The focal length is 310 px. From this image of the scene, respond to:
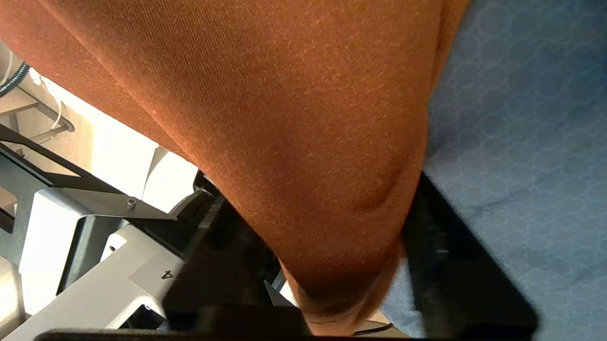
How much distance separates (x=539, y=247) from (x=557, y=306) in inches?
1.30

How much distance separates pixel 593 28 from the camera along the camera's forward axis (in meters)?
0.08

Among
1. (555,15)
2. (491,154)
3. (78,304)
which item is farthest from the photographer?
(78,304)

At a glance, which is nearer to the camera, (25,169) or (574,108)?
(574,108)

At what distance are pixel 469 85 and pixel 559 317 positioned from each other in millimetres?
112

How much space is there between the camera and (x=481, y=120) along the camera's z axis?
0.10m

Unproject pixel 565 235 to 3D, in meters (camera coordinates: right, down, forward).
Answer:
(0.098, 0.024, 0.112)

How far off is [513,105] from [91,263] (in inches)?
15.66

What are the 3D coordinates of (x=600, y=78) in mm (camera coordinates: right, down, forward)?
(84, -26, 85)

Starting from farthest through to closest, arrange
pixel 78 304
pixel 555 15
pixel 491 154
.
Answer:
pixel 78 304, pixel 491 154, pixel 555 15

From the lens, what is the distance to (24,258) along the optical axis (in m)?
0.35

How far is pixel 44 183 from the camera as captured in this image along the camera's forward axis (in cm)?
31.6

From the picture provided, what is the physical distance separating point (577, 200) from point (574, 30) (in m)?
0.06

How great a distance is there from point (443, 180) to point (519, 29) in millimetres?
56

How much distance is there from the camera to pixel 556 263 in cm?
11.9

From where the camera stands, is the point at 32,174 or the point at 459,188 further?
the point at 32,174

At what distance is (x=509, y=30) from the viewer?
0.286ft

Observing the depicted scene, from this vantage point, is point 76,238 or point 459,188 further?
point 76,238

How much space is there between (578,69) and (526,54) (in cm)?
1.4

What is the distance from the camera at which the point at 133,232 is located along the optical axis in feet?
1.07

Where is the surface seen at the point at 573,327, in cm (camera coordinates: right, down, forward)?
(11.7, 6.7, 13.0)

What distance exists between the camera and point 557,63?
8.7 cm

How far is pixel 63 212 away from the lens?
1.035 feet
